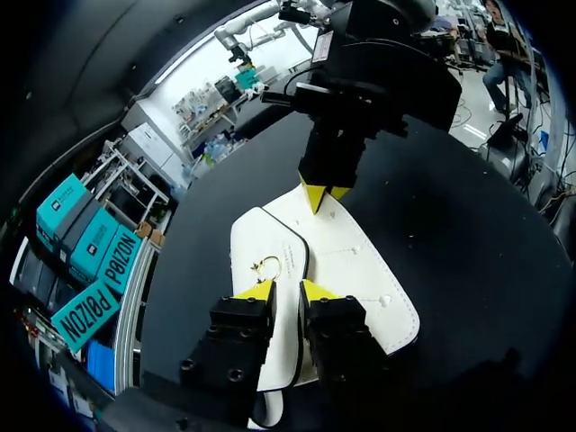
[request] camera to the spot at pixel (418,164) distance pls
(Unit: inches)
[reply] 7.6 inches.
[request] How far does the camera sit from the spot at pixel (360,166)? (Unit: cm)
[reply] 25.0 centimetres.
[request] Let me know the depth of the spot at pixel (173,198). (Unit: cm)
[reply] 340.1 centimetres.
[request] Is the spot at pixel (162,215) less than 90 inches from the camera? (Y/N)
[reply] N.
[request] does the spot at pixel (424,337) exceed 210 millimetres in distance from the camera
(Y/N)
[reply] N.
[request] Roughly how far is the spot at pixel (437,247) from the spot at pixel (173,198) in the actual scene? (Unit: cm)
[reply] 411.8 centimetres.
